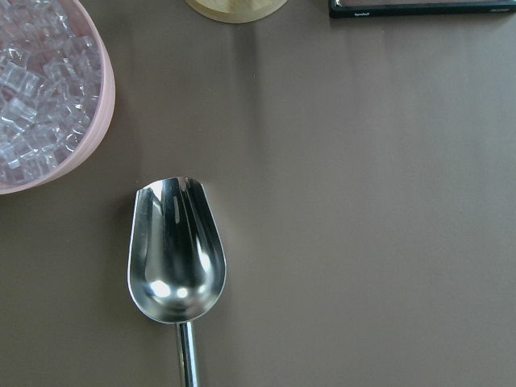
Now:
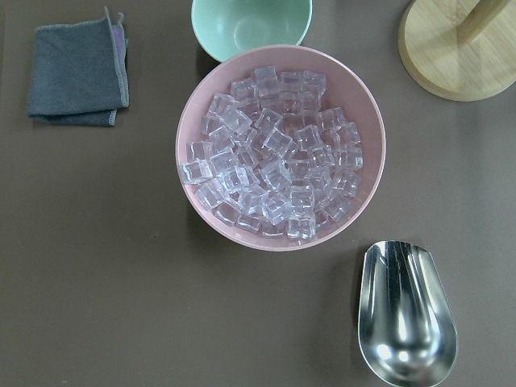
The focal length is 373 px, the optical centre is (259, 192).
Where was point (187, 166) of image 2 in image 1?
out of view
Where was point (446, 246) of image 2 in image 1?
[229, 177]
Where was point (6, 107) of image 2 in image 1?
out of view
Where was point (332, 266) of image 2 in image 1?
[116, 211]
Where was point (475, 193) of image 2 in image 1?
[255, 119]
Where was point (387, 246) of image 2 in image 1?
[165, 183]
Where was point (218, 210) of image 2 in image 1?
out of view
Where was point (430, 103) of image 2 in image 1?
[205, 28]
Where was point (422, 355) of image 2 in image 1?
[199, 289]
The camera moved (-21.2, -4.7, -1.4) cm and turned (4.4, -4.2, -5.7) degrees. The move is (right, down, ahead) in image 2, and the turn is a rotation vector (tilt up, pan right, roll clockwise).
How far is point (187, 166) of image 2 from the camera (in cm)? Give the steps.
Same point in image 1: out of view, so can't triangulate
Depth by eye ≈ 36.2 cm
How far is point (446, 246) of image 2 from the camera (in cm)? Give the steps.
Same point in image 1: (229, 177)
Lens distortion: small
Without the rotation = (229, 177) rotated by (-4.4, 4.2, 5.7) degrees = (257, 204)
Disparity in x = 257 - 446 = -189 px
Pixels from centre = 257 - 259 = -2 px
Depth = (focal length × move right - pixels from centre × move ahead) / disparity = (373 × (-21.2) - (-2) × (-1.4)) / (-189) = (-7907.6 - 2.8) / (-189) = -7910.4 / (-189) = 41.9 cm
